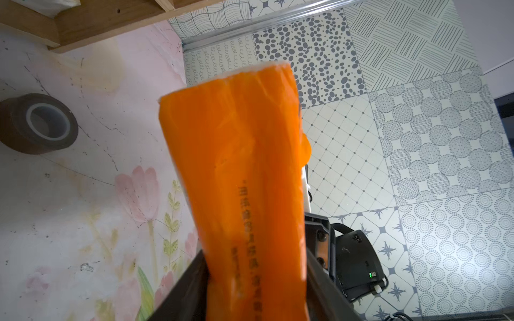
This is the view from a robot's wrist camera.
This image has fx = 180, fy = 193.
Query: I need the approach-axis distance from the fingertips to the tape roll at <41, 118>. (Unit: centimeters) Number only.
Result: 12.4
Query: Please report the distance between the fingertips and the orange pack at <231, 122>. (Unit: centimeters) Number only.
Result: 6.9
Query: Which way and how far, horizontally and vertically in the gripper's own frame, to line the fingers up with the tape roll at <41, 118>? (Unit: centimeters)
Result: 22.4 to the left, 3.6 up
